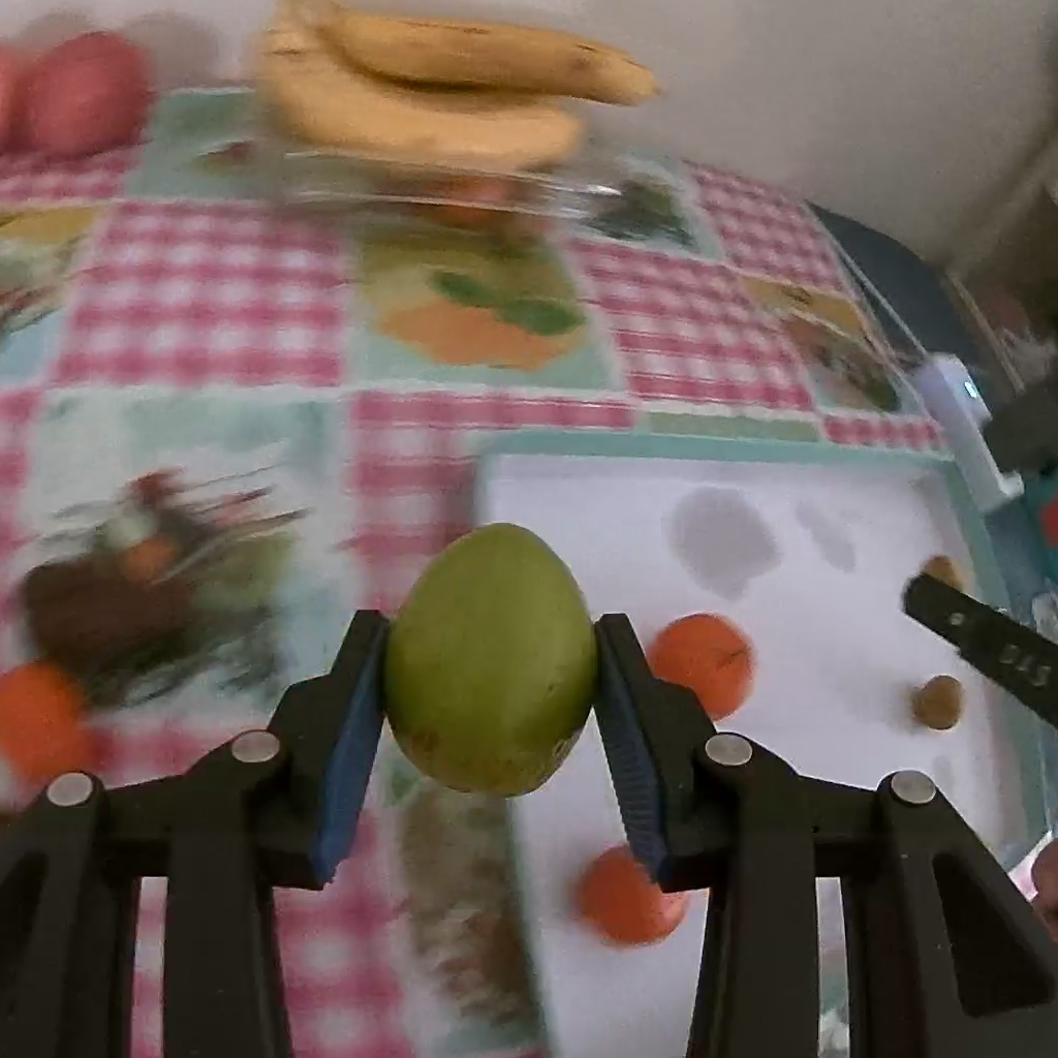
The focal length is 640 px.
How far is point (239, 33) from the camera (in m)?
0.314
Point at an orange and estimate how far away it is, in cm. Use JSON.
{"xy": [705, 654], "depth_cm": 18.9}
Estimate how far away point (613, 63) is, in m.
0.272
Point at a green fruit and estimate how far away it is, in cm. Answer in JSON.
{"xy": [492, 649], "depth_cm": 9.9}
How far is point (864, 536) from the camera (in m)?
0.278
